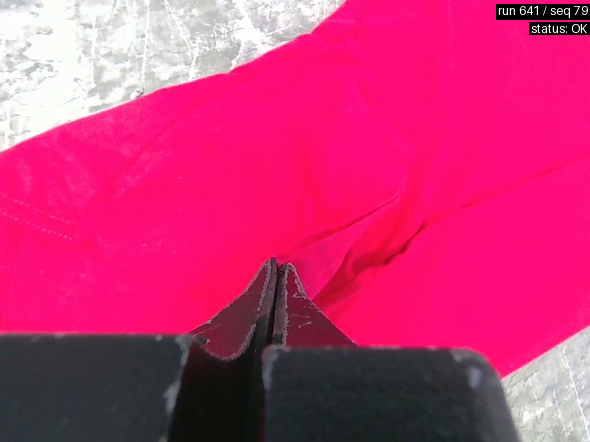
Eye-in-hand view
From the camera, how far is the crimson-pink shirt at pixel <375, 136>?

26.6 centimeters

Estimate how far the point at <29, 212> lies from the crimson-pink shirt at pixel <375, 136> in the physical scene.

21.4 centimeters

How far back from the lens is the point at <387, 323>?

25.7 centimeters

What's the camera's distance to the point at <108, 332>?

20.7 centimeters

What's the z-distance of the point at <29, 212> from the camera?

20.1 centimeters

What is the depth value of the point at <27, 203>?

20.2 centimeters

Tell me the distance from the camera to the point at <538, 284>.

30.9 centimeters

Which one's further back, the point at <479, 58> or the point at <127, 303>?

the point at <479, 58>

